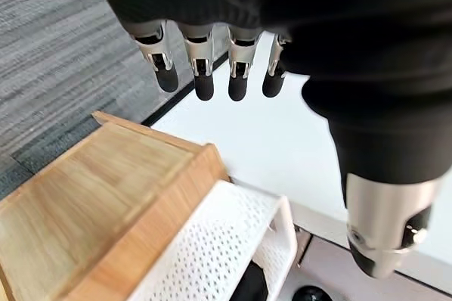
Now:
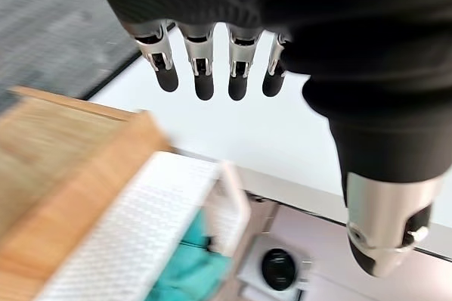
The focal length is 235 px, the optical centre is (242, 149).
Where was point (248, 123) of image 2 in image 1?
[299, 159]
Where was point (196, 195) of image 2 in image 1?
[259, 227]
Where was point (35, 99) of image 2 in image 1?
[112, 124]
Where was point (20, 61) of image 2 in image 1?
[100, 90]
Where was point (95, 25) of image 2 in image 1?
hidden
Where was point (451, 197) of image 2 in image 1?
out of view
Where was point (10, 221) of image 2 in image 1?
[103, 236]
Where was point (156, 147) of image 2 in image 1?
[218, 177]
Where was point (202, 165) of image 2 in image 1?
[262, 198]
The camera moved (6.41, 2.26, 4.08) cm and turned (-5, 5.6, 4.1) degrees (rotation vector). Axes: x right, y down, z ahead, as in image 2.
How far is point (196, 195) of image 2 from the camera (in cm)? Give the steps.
Same point in image 1: (259, 227)
Lens distortion: small
Without the rotation = (259, 227) rotated by (5, -5.6, -4.1) degrees = (241, 204)
Disparity in x = 241 − 196 = 45 px
Pixels from centre = 241 − 242 = -1 px
Depth = (focal length × move right − pixels from centre × move ahead) / disparity = (235 × 6.41 − (-1) × 4.08) / 45 = (1506.35 − (-4.08)) / 45 = 1510.43 / 45 = 33.6 cm
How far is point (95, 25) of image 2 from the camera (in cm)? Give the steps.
Same point in image 1: hidden, so can't triangulate
Estimated depth ≈ 72.4 cm
